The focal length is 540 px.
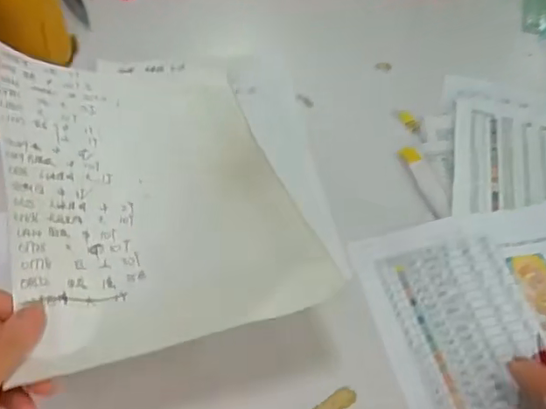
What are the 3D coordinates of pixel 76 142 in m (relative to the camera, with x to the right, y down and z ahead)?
(-0.159, -0.050, 0.437)

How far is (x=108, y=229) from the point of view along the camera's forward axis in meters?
0.401

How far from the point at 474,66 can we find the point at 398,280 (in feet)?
1.046

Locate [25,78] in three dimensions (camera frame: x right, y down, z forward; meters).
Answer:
(-0.204, -0.104, 0.447)

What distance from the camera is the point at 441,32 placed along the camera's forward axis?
2.234ft

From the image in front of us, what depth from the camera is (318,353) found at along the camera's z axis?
0.415 meters

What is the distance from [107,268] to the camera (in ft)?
1.246

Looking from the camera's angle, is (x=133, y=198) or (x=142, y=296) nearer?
(x=142, y=296)

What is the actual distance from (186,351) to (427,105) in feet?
1.219

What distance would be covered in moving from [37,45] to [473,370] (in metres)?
0.514

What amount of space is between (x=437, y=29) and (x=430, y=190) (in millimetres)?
268

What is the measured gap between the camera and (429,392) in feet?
1.321

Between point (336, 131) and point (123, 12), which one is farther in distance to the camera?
point (123, 12)

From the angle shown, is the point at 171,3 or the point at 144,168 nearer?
the point at 144,168

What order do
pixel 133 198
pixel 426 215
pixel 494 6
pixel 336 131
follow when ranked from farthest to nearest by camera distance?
1. pixel 494 6
2. pixel 336 131
3. pixel 426 215
4. pixel 133 198

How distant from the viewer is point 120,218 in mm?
411

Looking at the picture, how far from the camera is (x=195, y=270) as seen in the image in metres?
0.382

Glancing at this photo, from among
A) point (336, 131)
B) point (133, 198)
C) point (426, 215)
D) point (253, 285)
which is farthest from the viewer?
point (336, 131)

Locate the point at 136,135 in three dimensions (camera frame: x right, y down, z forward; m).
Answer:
(-0.116, -0.059, 0.463)

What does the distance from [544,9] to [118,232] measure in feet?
2.057

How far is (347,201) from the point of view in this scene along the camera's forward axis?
516mm

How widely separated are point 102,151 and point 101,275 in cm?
11.7

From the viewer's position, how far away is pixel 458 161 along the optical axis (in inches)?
21.20
